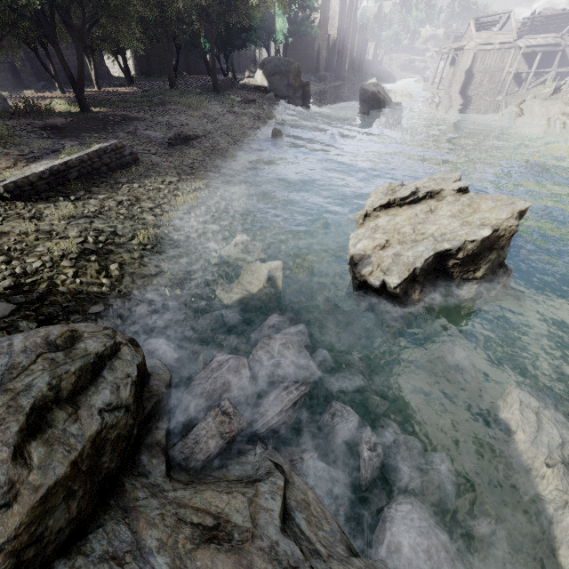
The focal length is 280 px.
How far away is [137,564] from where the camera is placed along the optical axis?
197 centimetres

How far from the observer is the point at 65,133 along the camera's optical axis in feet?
32.0

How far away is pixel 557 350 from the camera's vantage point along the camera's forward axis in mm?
5656

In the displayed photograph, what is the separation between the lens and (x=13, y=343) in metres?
2.77

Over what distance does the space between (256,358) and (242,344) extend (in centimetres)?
88

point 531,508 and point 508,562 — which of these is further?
point 531,508

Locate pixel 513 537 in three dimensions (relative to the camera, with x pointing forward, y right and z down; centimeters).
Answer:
(341, 274, 303)

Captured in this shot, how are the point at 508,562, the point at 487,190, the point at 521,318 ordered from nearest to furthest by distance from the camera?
the point at 508,562
the point at 521,318
the point at 487,190

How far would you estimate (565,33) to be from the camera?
39.0 metres

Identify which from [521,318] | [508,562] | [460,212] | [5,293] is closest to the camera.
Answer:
[508,562]

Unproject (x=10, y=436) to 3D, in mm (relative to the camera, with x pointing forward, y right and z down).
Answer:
(2053, -1979, 1094)

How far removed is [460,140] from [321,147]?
14.3 meters

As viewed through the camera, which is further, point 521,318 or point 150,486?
point 521,318

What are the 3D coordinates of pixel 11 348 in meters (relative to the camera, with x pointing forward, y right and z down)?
(2.67, -2.56, 0.60)

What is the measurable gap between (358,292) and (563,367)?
13.6 ft

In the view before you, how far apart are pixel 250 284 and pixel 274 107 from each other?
74.7 ft

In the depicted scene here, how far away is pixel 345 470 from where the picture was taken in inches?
142

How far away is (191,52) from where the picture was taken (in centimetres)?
4106

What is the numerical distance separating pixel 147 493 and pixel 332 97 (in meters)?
47.8

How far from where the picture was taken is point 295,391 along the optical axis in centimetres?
383

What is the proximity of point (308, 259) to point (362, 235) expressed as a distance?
5.72ft

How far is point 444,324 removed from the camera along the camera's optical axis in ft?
19.4

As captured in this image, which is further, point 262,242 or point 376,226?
point 262,242
